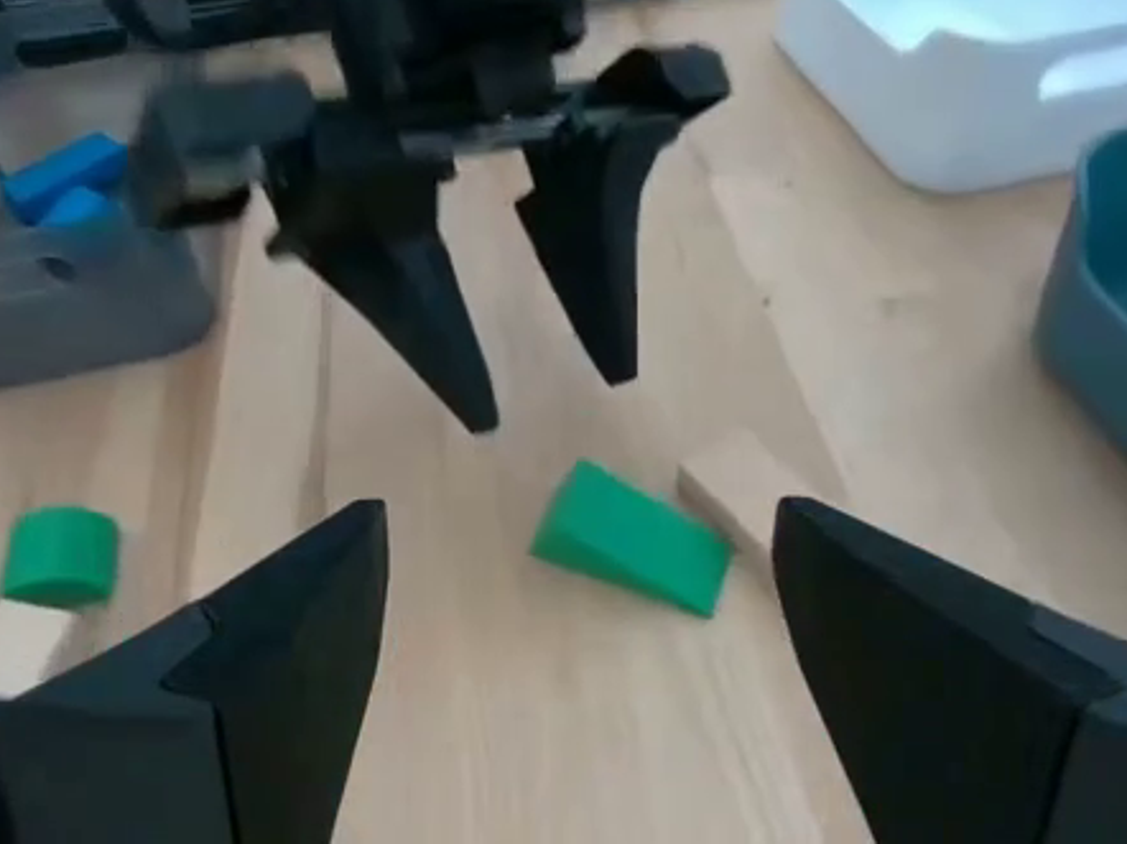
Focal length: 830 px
**Suppose a robot labels objects in order along a horizontal pass, and the green block near (615, 536) gets an earlier label than the blue block near (90, 164). Did it start at the right or left? Answer in JSON.**
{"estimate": "right"}

**Counting items across the picture from one side, which side, left or right, should you count from for the blue block near (90, 164) to be counted before the green block near (615, 536)? Answer in JSON.**
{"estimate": "left"}

**In image coordinates where y increases downward, which object has the smaller y value: the green block near (615, 536) or the blue block near (90, 164)? Answer in JSON.**
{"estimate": "the blue block"}

